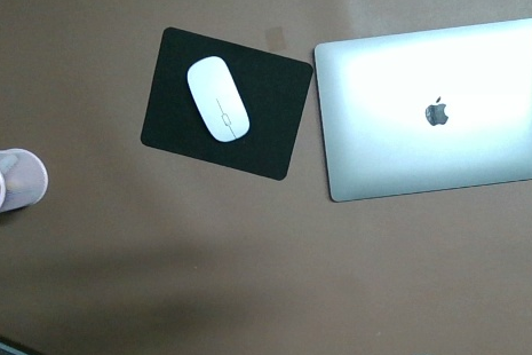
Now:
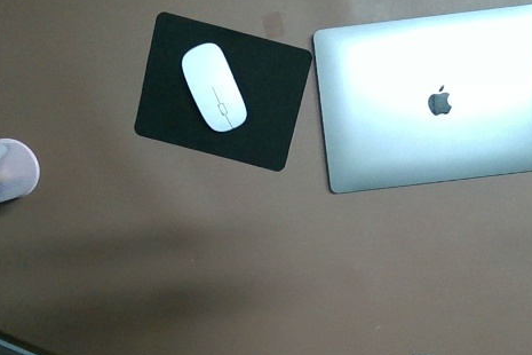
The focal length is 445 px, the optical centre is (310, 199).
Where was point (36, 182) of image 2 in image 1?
[44, 191]
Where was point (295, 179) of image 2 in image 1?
[296, 188]
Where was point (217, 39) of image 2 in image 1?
[222, 53]
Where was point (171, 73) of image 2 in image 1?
[176, 86]
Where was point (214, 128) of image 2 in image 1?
[218, 139]
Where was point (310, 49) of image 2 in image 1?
[311, 63]
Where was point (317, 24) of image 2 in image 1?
[318, 38]
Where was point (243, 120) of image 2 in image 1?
[246, 131]
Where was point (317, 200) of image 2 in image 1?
[318, 209]
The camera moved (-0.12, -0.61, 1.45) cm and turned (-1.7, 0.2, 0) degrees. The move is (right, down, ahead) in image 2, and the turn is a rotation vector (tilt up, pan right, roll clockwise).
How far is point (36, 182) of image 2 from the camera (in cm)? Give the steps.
Same point in image 1: (44, 191)
Lens distortion: small
With the camera's turn undone = (44, 191) rotated by (1.7, -0.2, 0) degrees = (42, 178)
Parallax in x = 42 - 36 = 6 px, too small to triangulate
Estimated depth ≈ 60.2 cm
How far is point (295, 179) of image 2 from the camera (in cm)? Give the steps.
Same point in image 1: (296, 188)
Lens distortion: small
With the camera's turn undone = (296, 188) rotated by (1.7, -0.2, 0) degrees = (294, 175)
Parallax in y = 175 - 179 = -4 px, too small to triangulate
Estimated depth ≈ 59.9 cm
